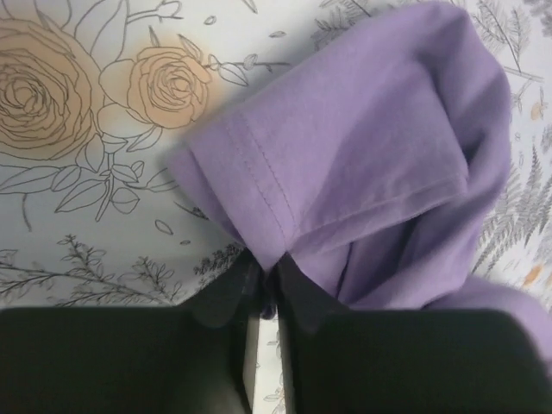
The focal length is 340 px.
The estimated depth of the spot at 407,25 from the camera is 13cm.
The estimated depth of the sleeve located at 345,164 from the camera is 14cm.
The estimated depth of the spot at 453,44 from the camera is 14cm.
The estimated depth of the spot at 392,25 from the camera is 13cm.
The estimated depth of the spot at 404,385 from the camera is 3cm.
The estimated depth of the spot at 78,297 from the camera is 12cm.
